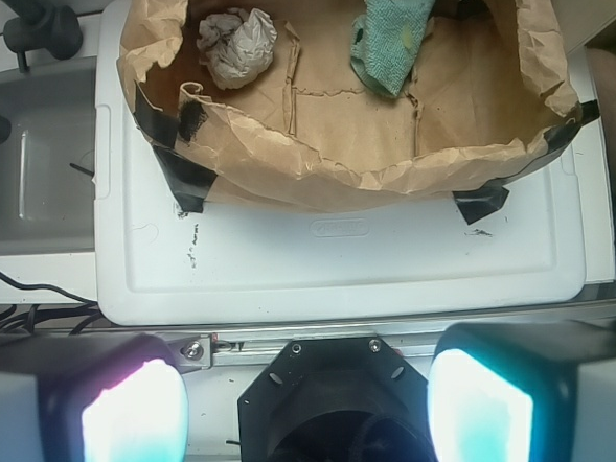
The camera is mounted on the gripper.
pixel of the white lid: x=340, y=261
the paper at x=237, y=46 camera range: 251 mm
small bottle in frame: 0
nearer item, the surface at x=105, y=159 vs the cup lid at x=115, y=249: Can't see any cup lid
